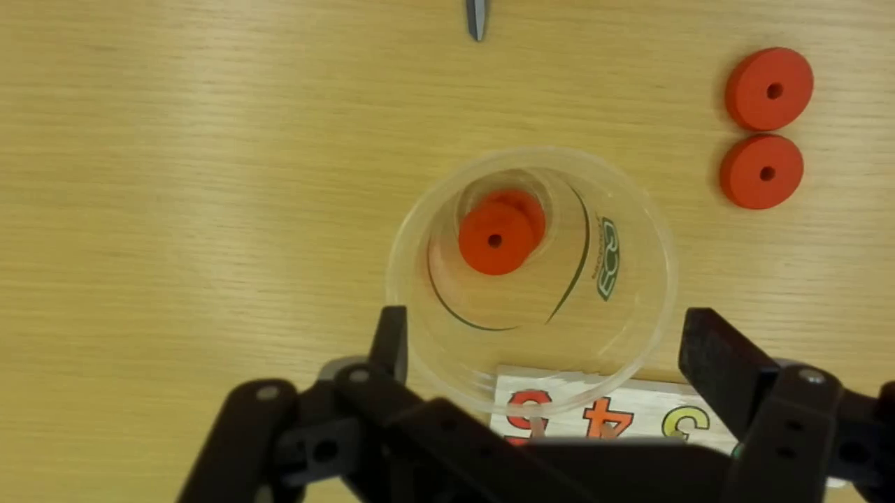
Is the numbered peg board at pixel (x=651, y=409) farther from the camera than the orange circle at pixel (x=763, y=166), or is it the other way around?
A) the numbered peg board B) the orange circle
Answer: A)
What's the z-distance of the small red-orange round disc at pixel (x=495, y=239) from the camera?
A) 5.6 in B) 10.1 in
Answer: B)
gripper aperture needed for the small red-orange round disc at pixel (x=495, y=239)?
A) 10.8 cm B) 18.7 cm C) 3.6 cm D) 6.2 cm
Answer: C)
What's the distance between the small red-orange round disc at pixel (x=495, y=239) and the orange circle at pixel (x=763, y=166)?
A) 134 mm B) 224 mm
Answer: A)
